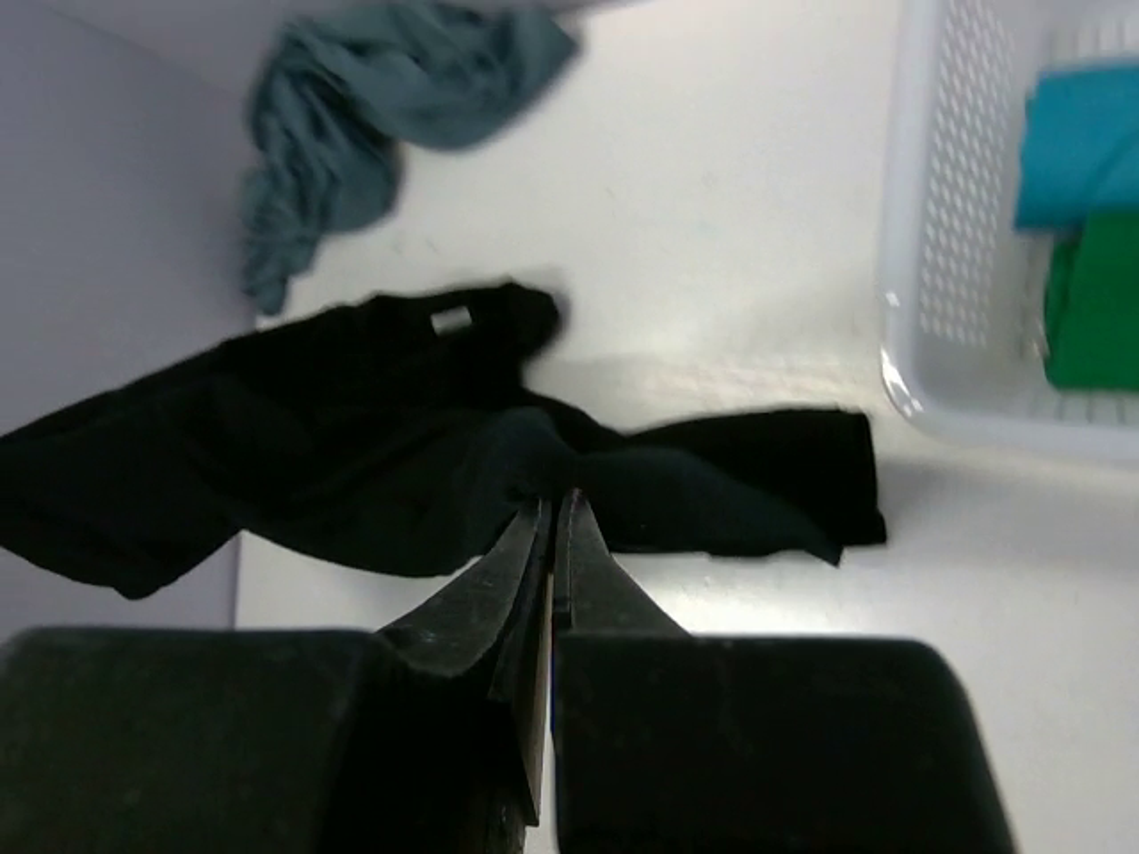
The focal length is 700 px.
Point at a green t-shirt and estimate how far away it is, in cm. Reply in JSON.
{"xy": [1090, 312], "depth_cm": 30.2}
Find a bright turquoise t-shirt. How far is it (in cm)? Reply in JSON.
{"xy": [1082, 143], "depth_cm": 30.4}
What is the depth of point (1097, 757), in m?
0.347
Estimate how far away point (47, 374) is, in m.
0.674
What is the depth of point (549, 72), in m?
0.555
